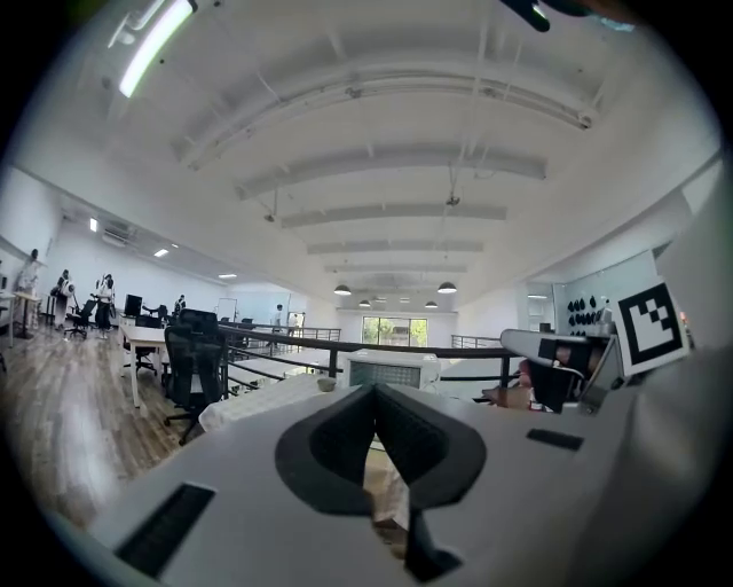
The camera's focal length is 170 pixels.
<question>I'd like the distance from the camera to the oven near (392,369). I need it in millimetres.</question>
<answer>Roughly 704 millimetres.</answer>
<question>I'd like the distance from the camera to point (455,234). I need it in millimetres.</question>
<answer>Roughly 4153 millimetres.</answer>
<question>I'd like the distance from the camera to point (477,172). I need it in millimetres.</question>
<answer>Roughly 2135 millimetres.</answer>
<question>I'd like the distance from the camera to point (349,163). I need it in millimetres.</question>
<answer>Roughly 2346 millimetres.</answer>
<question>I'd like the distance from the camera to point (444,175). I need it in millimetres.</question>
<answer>Roughly 2518 millimetres.</answer>
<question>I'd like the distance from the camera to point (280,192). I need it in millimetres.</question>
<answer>Roughly 3032 millimetres.</answer>
